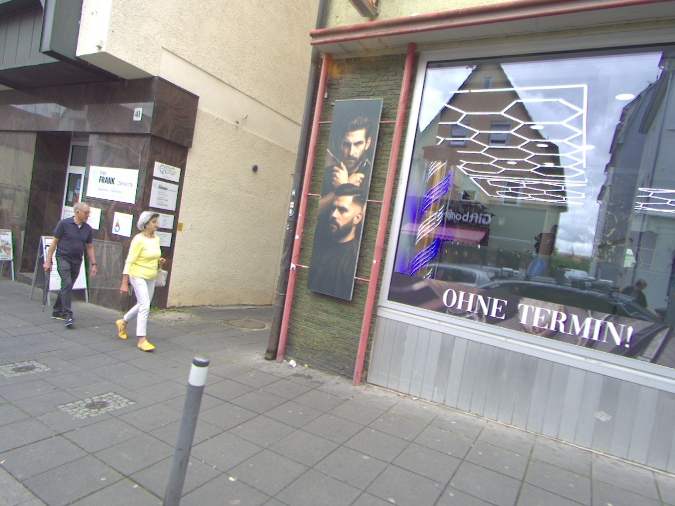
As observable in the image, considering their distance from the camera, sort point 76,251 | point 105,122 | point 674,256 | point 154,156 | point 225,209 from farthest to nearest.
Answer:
point 674,256
point 225,209
point 105,122
point 154,156
point 76,251

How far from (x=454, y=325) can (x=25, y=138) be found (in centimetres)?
952

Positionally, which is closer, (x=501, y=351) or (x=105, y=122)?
(x=501, y=351)

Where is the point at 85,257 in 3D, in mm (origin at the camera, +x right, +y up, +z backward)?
(-3657, -68, -6023)

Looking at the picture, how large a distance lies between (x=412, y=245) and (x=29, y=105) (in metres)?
8.67

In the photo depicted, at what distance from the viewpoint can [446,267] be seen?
443 centimetres

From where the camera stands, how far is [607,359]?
3420 millimetres

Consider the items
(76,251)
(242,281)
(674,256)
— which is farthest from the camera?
(674,256)

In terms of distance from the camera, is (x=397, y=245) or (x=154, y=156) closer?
(x=397, y=245)

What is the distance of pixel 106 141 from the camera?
7.28 m

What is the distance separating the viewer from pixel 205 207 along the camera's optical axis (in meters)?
7.81

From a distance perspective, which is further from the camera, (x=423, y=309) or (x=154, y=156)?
(x=154, y=156)

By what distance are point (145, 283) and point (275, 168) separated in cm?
479

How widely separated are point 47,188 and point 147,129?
3994 millimetres

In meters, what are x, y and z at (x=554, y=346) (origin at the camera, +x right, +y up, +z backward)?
(1.88, -0.78, -3.61)

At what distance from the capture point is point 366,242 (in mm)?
4552

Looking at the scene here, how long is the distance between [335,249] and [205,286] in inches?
171

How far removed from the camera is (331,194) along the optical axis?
15.4 feet

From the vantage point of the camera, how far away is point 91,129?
289 inches

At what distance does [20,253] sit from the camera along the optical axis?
866cm

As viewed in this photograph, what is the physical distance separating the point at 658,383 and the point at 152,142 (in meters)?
7.00

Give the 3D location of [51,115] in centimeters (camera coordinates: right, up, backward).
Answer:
(-556, 258, -812)

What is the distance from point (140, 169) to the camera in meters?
6.75
